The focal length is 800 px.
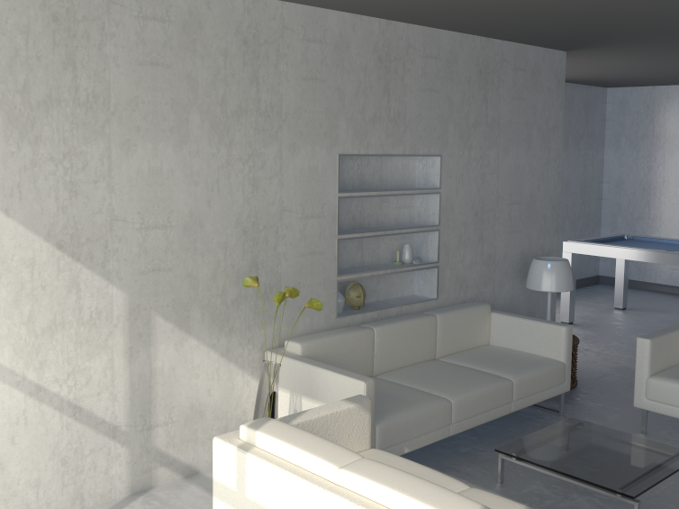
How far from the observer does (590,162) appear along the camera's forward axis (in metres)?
9.70

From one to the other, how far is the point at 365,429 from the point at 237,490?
750 millimetres

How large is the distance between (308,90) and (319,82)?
0.09 m

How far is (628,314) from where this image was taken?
8.27 meters

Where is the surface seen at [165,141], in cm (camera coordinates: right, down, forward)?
(-85, -55, 394)

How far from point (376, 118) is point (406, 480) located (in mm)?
2771

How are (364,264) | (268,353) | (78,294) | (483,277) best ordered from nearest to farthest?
(78,294) < (268,353) < (364,264) < (483,277)

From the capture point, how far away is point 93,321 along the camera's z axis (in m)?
3.80

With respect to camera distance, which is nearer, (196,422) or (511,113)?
(196,422)

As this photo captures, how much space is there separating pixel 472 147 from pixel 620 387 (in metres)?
2.07

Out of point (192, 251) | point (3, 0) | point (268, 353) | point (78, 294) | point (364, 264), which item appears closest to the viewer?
point (3, 0)

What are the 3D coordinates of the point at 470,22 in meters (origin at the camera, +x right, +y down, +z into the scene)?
(0.82, -1.44, 4.89)

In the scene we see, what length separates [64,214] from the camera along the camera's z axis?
144 inches

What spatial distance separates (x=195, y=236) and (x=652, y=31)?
10.5 ft

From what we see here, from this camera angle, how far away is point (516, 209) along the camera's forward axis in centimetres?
598

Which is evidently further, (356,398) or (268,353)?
(268,353)

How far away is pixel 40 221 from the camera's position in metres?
3.58

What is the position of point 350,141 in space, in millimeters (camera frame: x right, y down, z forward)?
(68, -674, 4761)

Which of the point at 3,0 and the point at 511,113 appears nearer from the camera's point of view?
the point at 3,0

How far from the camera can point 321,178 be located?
4.64 metres

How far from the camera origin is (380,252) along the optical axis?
5341mm

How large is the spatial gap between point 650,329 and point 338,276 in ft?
13.7

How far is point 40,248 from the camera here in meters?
3.60
